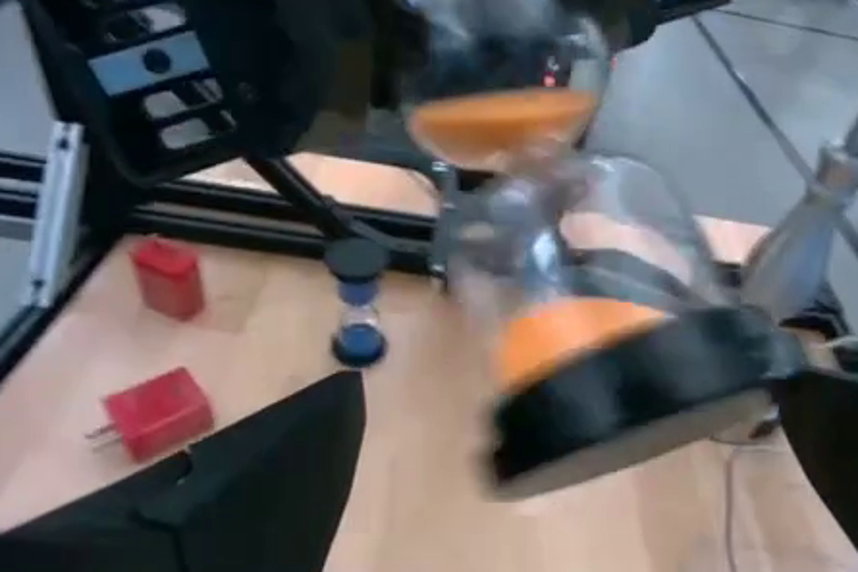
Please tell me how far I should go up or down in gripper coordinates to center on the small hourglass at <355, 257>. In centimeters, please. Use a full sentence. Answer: For the arm to point straight at the small hourglass at <355, 257>, its up/down shift in the gripper frame is 9 centimeters down.
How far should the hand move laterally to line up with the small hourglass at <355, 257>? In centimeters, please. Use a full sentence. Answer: The horizontal offset in the image from the tool tip to the small hourglass at <355, 257> is 14 centimeters left.
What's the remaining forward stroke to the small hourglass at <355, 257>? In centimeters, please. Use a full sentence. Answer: The small hourglass at <355, 257> lies ahead of the gripper tips, along the gripper axis, by 36 centimeters.
